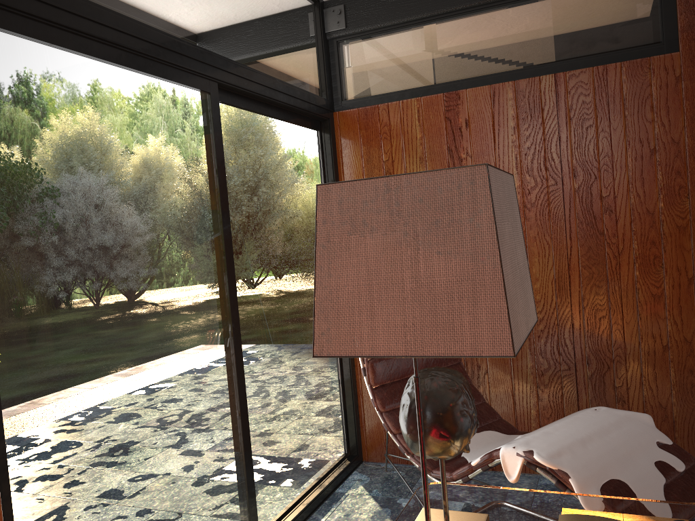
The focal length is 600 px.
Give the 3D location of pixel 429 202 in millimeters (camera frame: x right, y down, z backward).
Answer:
(121, -86, -888)

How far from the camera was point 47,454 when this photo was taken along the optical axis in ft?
5.09

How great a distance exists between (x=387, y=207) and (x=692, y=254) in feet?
7.64

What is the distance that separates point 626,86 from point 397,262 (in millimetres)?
2349

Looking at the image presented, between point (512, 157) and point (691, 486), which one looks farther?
point (512, 157)

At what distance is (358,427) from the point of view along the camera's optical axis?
337cm

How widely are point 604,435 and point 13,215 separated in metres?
1.93

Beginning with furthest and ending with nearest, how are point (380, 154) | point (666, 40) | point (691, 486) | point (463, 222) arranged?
1. point (380, 154)
2. point (666, 40)
3. point (691, 486)
4. point (463, 222)

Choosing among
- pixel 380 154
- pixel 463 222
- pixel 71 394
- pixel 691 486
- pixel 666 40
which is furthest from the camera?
pixel 380 154

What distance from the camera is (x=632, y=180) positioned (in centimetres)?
278

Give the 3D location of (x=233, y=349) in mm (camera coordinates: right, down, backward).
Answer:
(-445, 345, -2341)

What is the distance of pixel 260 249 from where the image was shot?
8.71 ft

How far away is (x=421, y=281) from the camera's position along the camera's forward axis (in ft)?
2.93

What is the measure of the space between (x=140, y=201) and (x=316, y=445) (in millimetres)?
1661

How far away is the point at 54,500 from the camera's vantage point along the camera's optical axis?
156cm

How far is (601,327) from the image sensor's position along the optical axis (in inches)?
113

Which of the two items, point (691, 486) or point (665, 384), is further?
point (665, 384)

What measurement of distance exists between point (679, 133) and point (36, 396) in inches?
107

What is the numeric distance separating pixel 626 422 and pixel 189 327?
159 cm

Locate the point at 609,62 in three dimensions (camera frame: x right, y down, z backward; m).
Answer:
(1.22, -0.92, -2.80)

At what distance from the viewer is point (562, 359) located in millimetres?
2951

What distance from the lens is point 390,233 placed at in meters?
0.91
